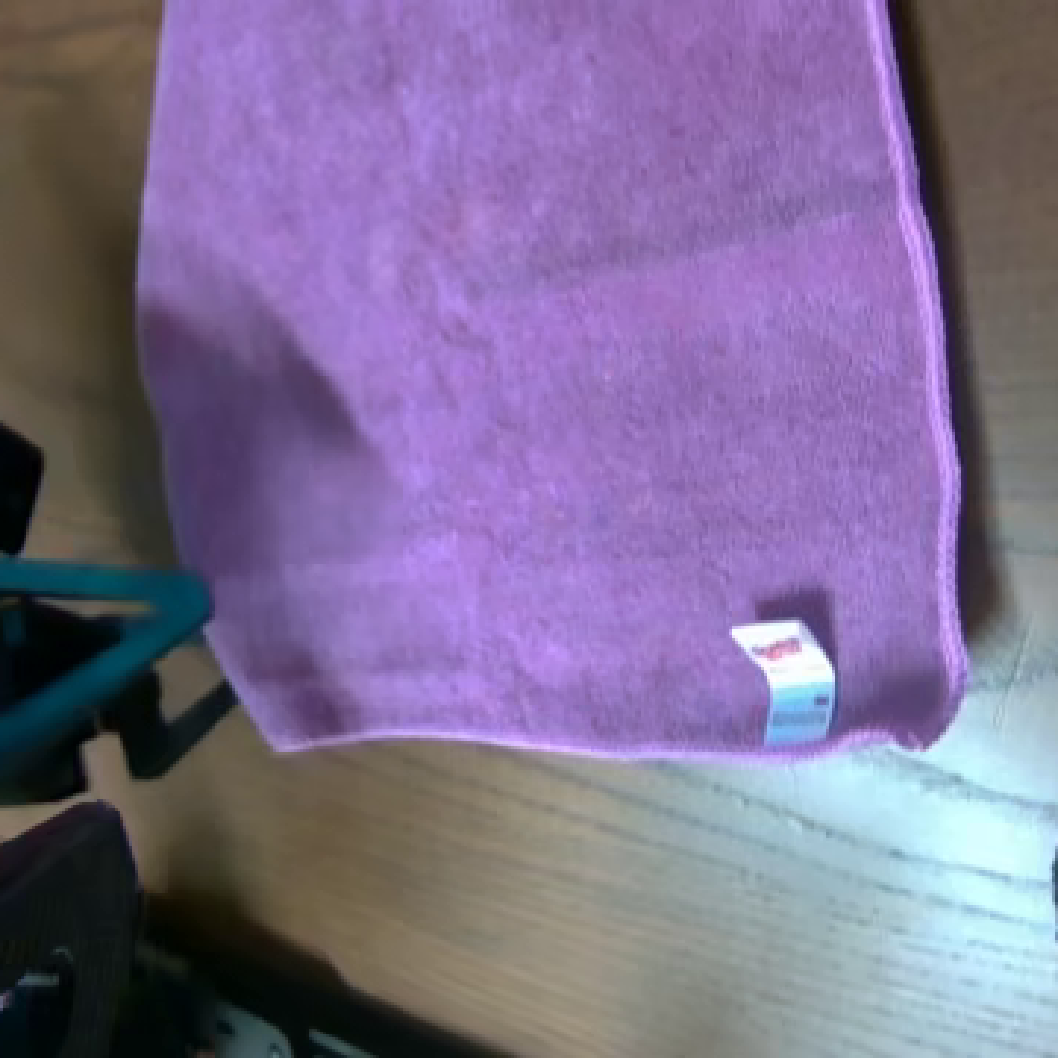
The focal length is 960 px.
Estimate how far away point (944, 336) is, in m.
0.214
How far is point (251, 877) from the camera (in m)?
0.433
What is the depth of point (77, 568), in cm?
27.1
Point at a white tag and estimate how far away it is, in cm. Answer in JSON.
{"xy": [783, 648], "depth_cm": 25.2}
